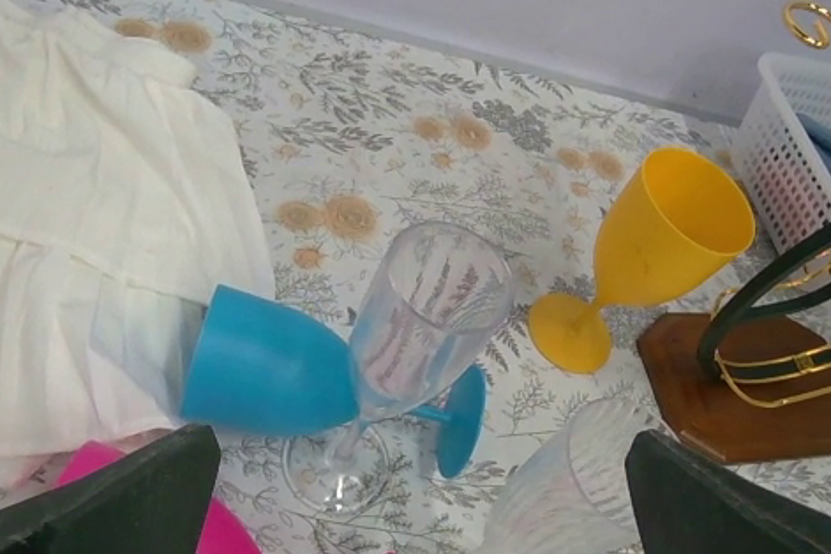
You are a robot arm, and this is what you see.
- Someone who gets it wrong says the yellow goblet is on which side of the gripper in the camera view, right or left?
- left
- Taking leftward in the camera view as positive, is the sideways position of the yellow goblet minus that of the gripper negative or positive?
- negative
